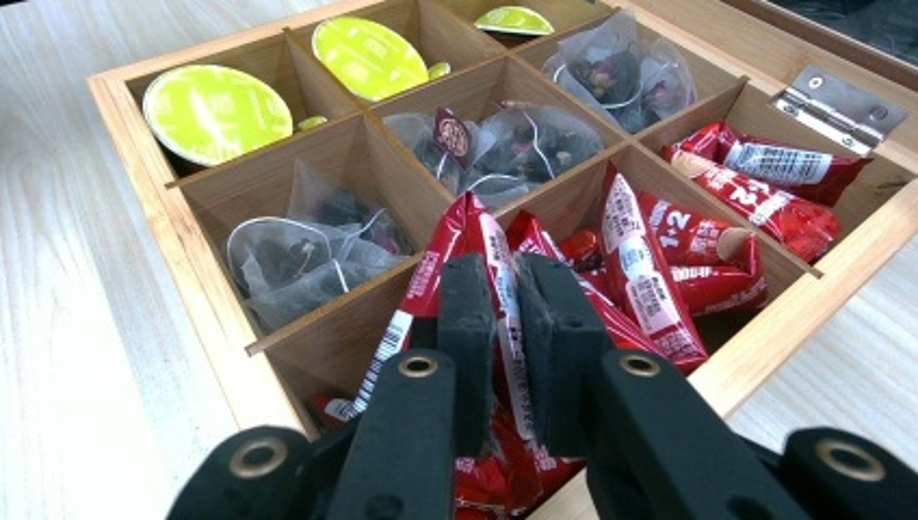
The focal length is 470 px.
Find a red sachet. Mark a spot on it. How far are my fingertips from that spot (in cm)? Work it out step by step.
Where the fingertips would meet: pixel (495, 287), depth: about 11.2 cm
Red sachet: pixel (815, 174), depth: about 17.1 cm
Forward = object depth - fingertip depth = 17.1 - 11.2 = 5.9 cm
Right of the fingertips: about 12.2 cm
Down from the fingertips: about -3.8 cm
Total distance = sqrt(forward^2 + right^2 + down^2) = sqrt(5.9^2 + 12.2^2 + (-3.8)^2) = 14.1 cm
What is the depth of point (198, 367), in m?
0.192
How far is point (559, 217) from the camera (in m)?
0.168
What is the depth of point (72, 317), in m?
0.204
